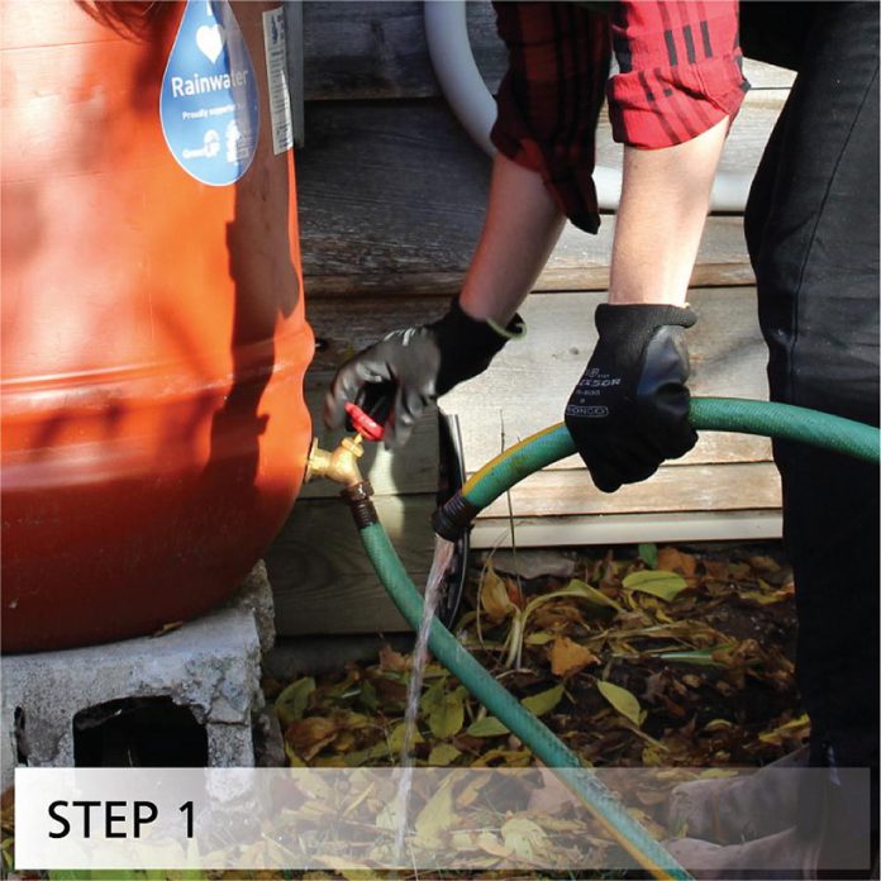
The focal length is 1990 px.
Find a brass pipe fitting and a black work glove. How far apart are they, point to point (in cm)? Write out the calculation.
Brass pipe fitting: at (337, 462), depth ≈ 214.9 cm
Black work glove: at (415, 368), depth ≈ 199.8 cm
Offset in the image plane ≈ 12.9 cm
Depth offset = 214.9 - 199.8 = 15.1 cm
Distance = sqrt(offset in the image plane^2 + depth offset^2) = sqrt(12.9^2 + 15.1^2) = 19.9 cm
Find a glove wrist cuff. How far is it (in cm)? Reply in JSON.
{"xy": [641, 318], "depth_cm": 171.4}
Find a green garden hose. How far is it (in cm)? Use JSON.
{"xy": [699, 420], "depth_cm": 175.3}
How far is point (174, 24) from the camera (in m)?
1.982
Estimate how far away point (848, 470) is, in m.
1.806
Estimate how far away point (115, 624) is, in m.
2.159
